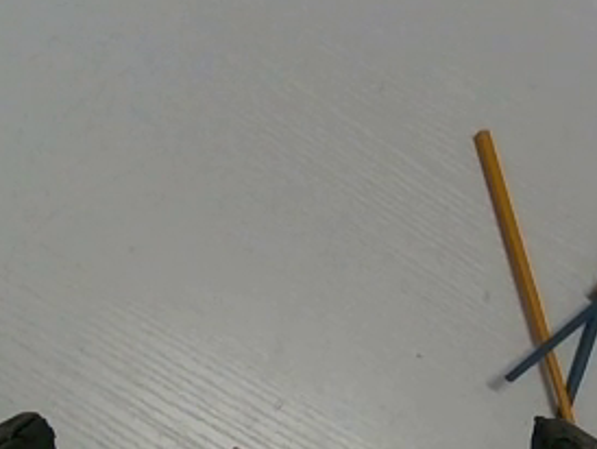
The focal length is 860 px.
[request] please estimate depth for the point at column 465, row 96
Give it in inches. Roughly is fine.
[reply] The point at column 465, row 96 is at a depth of 19 in.
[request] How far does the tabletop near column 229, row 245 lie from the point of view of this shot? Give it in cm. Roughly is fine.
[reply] Seen from the camera, the tabletop near column 229, row 245 lies at a depth of 41 cm.
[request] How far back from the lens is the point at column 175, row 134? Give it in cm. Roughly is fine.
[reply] In this image, the depth of the point at column 175, row 134 is roughly 43 cm.
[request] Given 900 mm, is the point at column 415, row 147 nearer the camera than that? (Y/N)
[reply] Y
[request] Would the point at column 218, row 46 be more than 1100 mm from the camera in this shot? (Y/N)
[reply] N
